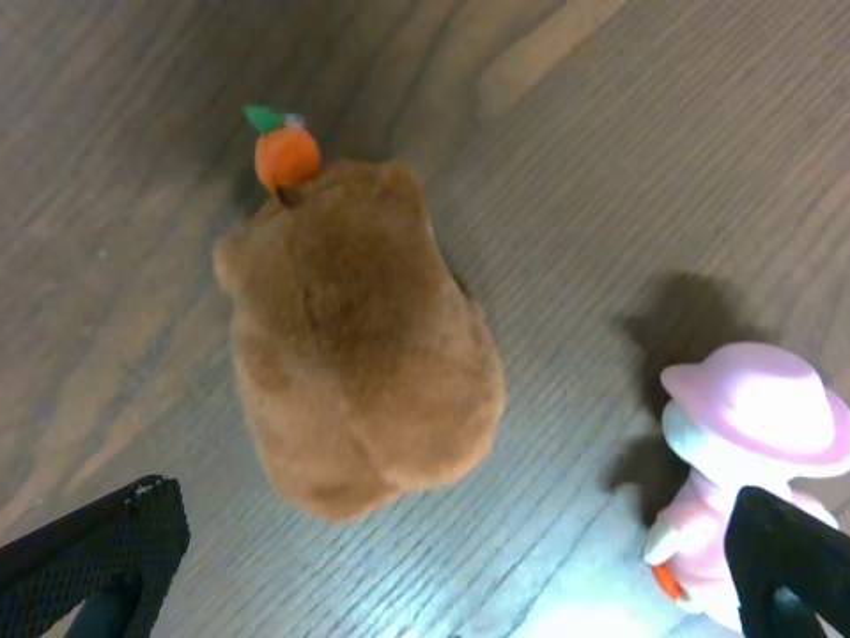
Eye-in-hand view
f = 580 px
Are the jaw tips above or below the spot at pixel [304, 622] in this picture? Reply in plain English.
The jaw tips appear above the spot at pixel [304, 622] in the picture.
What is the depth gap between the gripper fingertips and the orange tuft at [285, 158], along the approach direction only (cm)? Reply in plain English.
The orange tuft at [285, 158] is 11.3 cm ahead.
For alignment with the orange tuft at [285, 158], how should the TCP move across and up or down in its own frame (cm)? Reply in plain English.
Move 5.2 cm to the left and 4.1 cm up.
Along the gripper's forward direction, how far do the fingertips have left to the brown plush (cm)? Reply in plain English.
5.5 cm forward.
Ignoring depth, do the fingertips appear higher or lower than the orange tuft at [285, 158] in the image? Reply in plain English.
In the image, the fingertips appear lower than the orange tuft at [285, 158].
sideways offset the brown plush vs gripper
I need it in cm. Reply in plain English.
Around 2.0 cm to the left.
